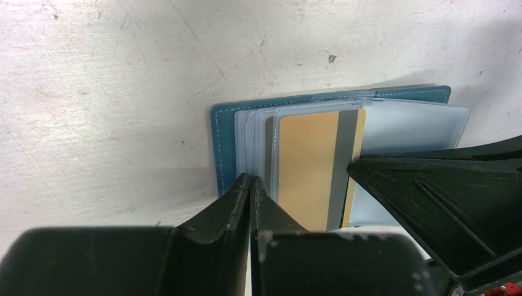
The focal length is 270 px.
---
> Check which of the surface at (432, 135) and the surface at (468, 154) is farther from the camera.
surface at (432, 135)
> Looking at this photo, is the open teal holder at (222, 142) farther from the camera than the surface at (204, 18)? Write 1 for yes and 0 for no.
1
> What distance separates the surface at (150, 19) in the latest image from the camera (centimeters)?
11.1
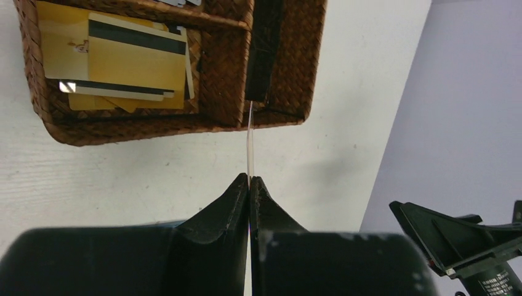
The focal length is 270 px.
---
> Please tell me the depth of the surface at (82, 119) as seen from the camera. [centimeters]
23.1
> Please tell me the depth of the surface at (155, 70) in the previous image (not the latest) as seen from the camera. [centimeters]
12.0
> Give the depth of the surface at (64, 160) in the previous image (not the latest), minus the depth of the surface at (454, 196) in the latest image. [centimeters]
-52.2
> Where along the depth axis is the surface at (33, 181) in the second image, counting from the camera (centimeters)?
22.9
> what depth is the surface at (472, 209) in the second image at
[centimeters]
61.9
